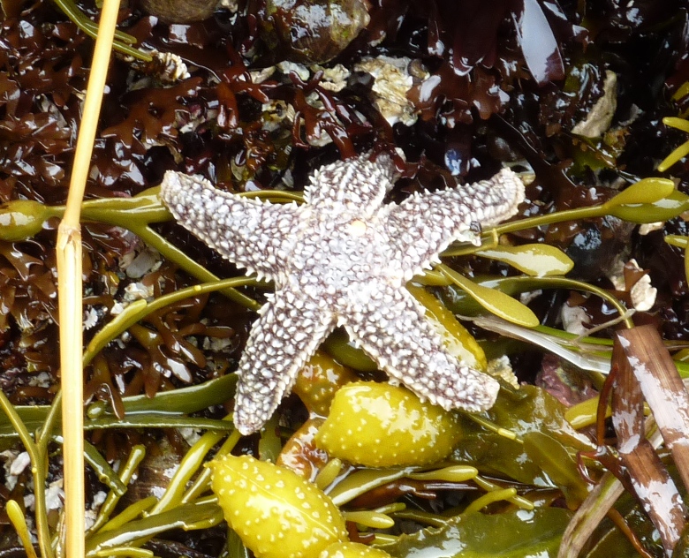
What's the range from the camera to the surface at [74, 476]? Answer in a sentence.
The surface at [74, 476] lies at roughly 0.145 m from the camera.
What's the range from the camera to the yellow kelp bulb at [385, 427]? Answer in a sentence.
The yellow kelp bulb at [385, 427] lies at roughly 0.157 m from the camera.
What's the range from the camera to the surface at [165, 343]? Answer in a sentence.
The surface at [165, 343] lies at roughly 0.172 m from the camera.
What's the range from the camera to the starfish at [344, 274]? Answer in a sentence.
The starfish at [344, 274] lies at roughly 0.159 m from the camera.
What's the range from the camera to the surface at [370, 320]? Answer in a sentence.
The surface at [370, 320] lies at roughly 0.157 m from the camera.
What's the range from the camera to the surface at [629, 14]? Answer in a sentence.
The surface at [629, 14] lies at roughly 0.172 m from the camera.
